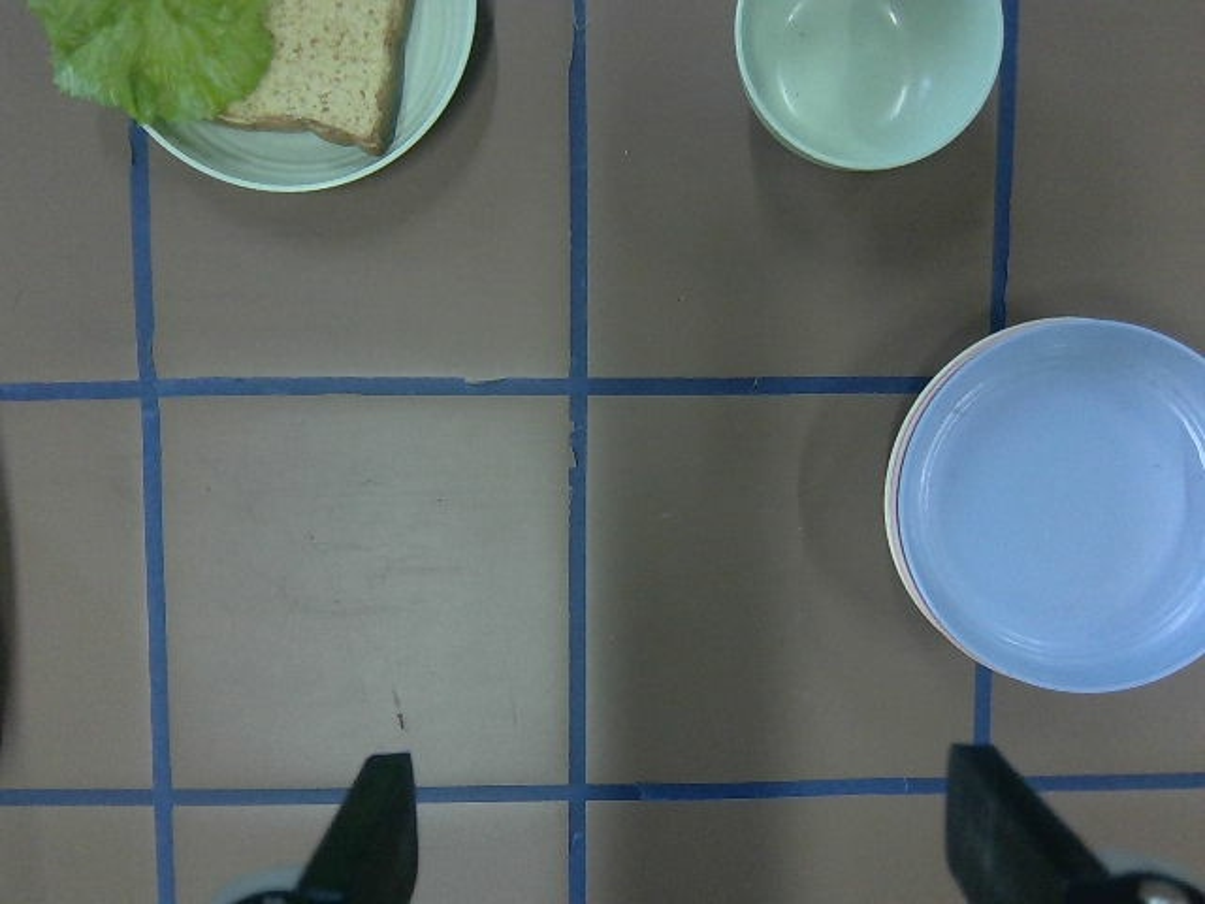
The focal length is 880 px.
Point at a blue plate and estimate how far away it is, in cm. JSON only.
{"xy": [1051, 490], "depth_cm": 50.5}
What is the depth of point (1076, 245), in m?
0.500
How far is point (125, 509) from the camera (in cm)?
50.5
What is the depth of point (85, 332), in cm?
49.3
